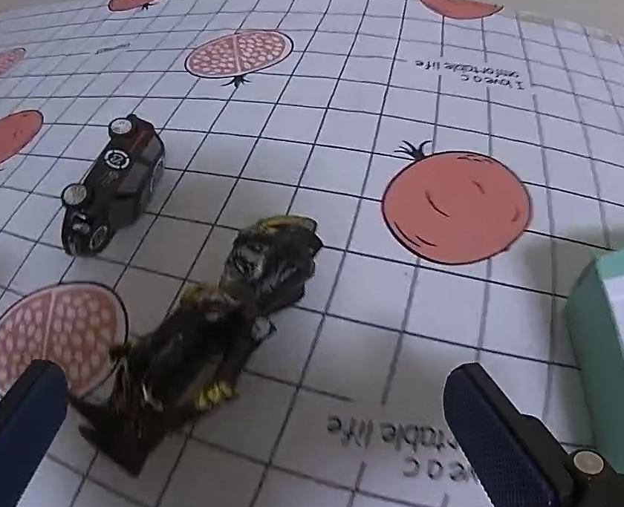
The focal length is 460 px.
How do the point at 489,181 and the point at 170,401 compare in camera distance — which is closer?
the point at 170,401

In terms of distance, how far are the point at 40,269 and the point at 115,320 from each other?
0.055m

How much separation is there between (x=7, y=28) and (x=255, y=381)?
501 mm

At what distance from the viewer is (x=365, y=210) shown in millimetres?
194

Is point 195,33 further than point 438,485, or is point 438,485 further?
point 195,33

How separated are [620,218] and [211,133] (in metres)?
0.213

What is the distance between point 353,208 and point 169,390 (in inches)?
4.31

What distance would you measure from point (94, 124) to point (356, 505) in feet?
0.815

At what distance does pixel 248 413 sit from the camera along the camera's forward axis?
0.147 meters

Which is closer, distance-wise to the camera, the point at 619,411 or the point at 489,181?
the point at 619,411

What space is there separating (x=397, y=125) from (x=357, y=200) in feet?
0.178

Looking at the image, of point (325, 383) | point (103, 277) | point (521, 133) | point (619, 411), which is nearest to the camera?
point (619, 411)

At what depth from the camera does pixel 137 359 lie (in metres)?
0.135

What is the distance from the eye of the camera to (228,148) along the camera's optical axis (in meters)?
0.224

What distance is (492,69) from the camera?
0.251m

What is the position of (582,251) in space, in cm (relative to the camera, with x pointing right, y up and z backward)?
(11.8, 0.0, -17.3)

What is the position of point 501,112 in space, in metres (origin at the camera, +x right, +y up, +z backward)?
(0.106, 0.075, -0.226)

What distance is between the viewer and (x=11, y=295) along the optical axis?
0.588ft

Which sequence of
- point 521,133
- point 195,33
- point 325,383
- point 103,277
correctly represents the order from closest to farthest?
point 325,383, point 103,277, point 521,133, point 195,33

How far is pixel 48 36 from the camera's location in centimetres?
34.7

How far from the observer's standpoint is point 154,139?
0.199 meters

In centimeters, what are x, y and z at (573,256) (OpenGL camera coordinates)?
(11.2, -0.3, -17.3)

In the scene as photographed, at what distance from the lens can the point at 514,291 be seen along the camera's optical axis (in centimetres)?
16.6
